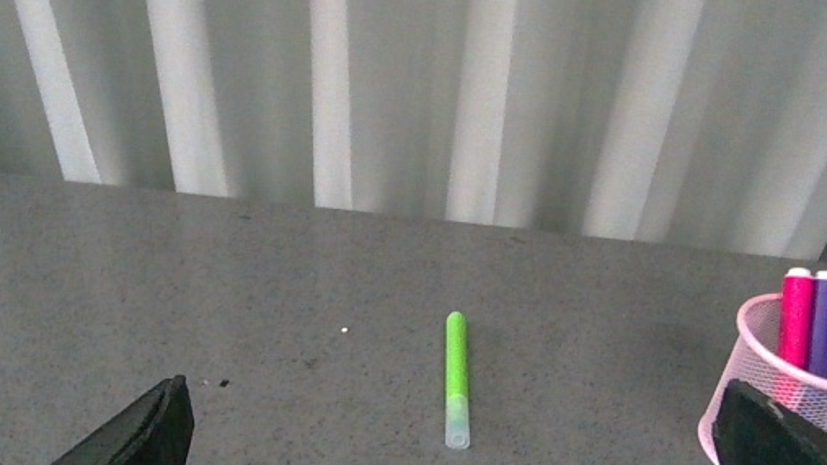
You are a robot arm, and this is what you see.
Robot, is the pink pen at (796,307) under 80 cm from your finger tips?
A) Yes
B) No
A
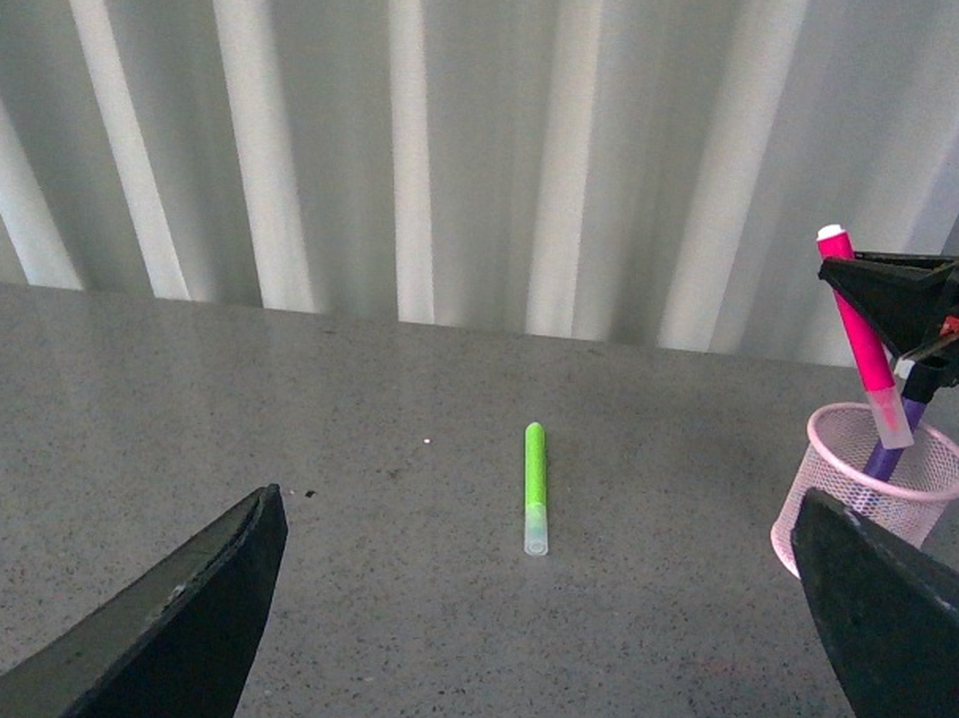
Robot, is the pink pen at (833,241) under 66 cm from your finger tips?
A) No
B) Yes
B
